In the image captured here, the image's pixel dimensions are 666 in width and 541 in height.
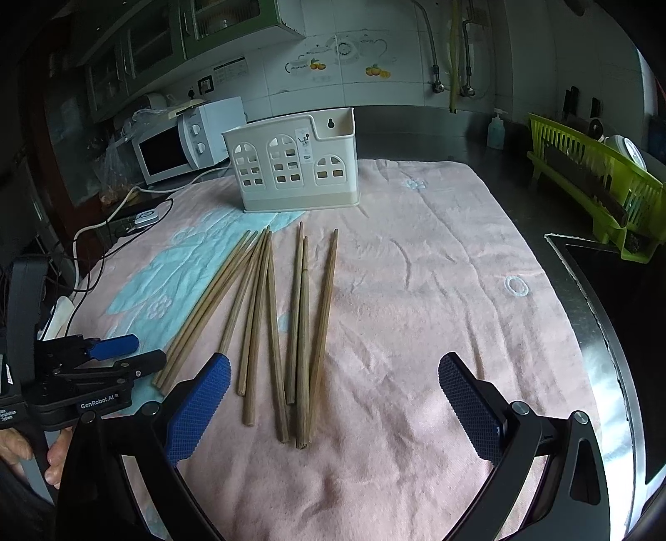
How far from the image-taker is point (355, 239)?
0.990ft

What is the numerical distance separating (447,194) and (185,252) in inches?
16.64

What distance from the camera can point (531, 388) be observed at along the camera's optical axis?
137 millimetres

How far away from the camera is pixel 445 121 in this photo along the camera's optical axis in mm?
837

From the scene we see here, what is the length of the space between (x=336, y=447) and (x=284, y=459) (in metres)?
0.034

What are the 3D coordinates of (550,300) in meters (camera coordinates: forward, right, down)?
(0.194, 0.226, 0.018)

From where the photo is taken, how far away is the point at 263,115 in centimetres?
96.0

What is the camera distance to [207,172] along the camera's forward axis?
27.48 inches

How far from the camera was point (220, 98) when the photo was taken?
898mm

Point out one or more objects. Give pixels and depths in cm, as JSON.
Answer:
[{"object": "pink towel", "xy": [437, 291], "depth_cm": 22.4}, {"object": "chopsticks", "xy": [274, 316], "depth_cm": 22.0}]

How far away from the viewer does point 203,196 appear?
525 millimetres

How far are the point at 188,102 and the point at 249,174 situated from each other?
35.48 inches

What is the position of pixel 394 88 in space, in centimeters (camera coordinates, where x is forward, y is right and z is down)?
(80.1, 25.4, -79.7)

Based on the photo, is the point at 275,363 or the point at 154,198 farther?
the point at 154,198

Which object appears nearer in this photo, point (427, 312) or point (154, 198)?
point (427, 312)

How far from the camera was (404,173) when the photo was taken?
459 mm

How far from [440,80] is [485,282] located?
0.997 metres

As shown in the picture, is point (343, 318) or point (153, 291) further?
point (153, 291)
